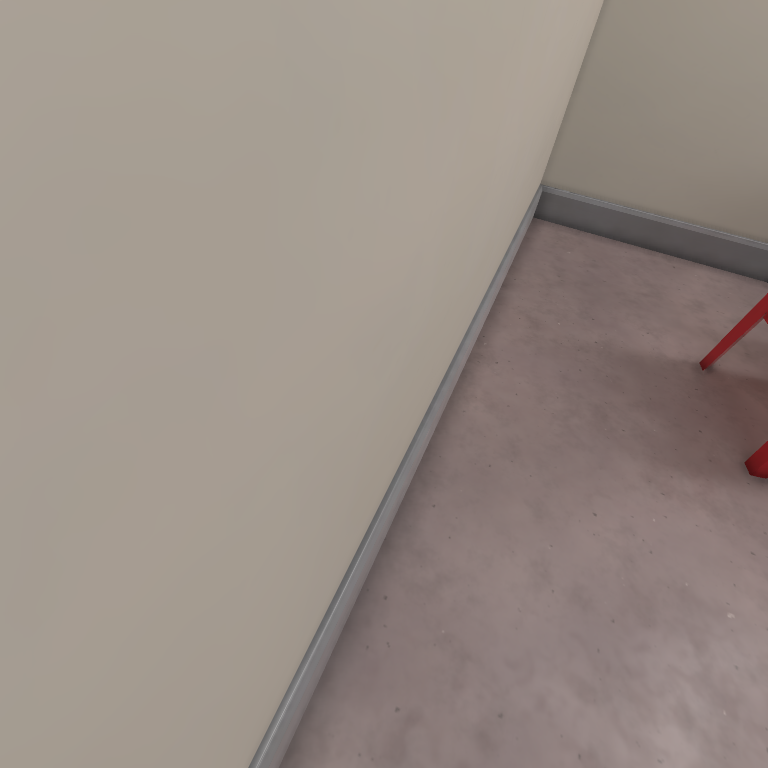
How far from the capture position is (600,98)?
1.213 metres

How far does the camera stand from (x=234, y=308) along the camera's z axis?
0.123 meters

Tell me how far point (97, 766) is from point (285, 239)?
178mm

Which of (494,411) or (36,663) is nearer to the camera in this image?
(36,663)

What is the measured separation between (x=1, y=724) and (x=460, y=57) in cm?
29.9

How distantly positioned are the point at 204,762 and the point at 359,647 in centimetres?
31.4

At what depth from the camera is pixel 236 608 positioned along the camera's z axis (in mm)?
212

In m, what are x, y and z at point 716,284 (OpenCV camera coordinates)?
(0.947, -0.283, 1.275)

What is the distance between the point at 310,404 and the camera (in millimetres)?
206

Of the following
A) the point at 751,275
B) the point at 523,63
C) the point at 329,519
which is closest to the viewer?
the point at 329,519

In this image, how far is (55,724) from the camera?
0.116 metres

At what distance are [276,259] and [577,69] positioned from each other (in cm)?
131.8

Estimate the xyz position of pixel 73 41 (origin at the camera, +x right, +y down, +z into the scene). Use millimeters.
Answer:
(-44, -49, 64)

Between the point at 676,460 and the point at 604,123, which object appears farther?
the point at 604,123

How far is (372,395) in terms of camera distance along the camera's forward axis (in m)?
0.314

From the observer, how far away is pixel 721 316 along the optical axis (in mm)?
1157

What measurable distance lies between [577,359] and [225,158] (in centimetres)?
98.4

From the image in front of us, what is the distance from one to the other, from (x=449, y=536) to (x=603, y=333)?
67.0cm

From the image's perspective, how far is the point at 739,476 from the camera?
0.790 meters

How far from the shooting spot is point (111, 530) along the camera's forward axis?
109mm

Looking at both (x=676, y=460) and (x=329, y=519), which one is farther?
(x=676, y=460)

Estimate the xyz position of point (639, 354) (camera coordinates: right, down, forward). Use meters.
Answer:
(0.575, -0.066, 1.008)

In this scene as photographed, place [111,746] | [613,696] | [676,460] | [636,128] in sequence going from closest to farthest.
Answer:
[111,746] → [613,696] → [676,460] → [636,128]
